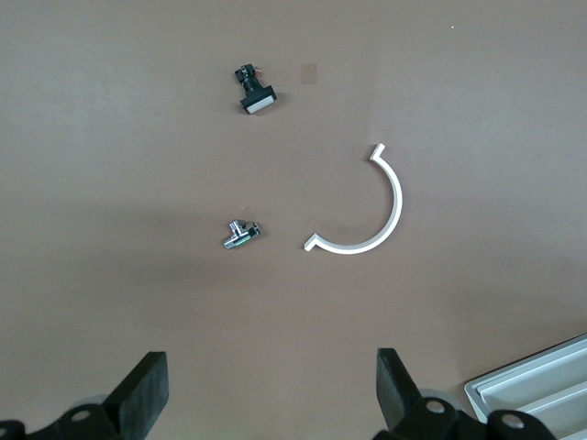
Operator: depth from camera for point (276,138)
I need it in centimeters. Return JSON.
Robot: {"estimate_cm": 53.8}
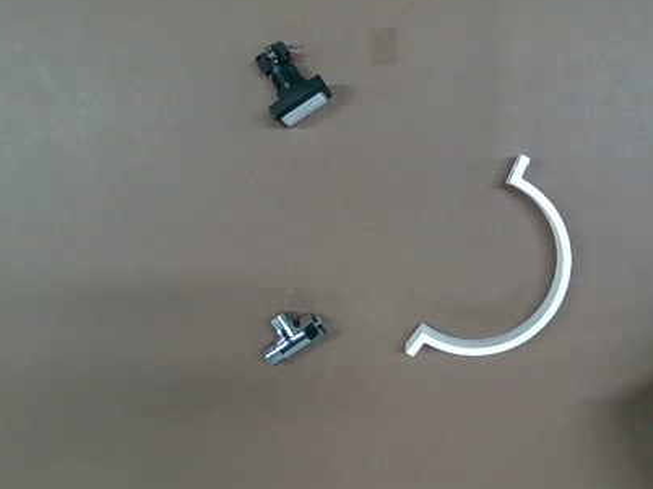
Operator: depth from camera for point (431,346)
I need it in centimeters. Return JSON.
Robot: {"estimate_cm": 55.6}
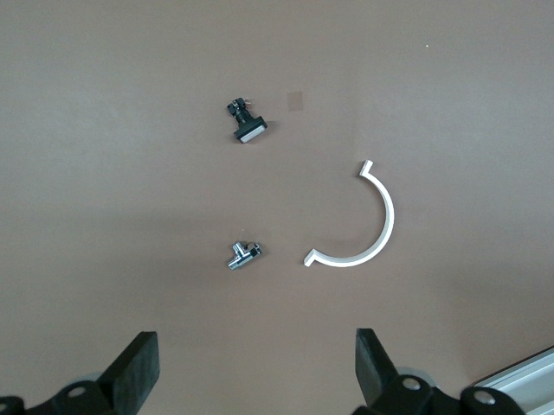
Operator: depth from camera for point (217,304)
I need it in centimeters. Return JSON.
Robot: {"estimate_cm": 58.3}
